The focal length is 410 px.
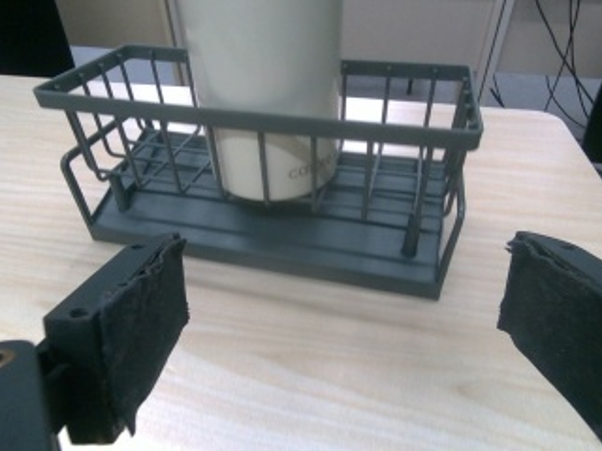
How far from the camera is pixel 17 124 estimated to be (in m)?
0.432

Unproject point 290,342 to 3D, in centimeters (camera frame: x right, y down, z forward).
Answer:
(-0.5, 6.3, 21.8)

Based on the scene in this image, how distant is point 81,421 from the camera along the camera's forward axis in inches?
2.70

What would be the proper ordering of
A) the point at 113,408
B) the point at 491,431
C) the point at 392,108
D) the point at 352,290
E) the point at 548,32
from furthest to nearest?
the point at 548,32, the point at 392,108, the point at 352,290, the point at 491,431, the point at 113,408

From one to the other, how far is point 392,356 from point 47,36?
140.2cm

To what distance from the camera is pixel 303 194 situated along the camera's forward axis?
23.7cm

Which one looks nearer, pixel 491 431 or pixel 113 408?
pixel 113 408

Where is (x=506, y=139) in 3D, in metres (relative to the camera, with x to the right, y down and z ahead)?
(0.198, -0.082, 0.388)

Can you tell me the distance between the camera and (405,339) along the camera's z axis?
0.219m

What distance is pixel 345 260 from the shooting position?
24.4 cm

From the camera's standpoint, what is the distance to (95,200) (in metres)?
0.323

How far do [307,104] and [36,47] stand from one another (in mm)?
1326

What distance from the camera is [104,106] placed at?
21.5cm

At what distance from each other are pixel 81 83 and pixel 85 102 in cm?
4.5

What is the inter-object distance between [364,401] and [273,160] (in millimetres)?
129

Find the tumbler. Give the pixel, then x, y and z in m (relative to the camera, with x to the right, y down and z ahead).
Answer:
(271, 96), at (-0.014, -0.062, 0.198)

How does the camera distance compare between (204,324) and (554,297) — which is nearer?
(554,297)

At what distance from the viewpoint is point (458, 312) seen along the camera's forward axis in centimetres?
23.1

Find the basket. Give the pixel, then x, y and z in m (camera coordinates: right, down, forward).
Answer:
(254, 117), at (-0.022, -0.052, 0.196)
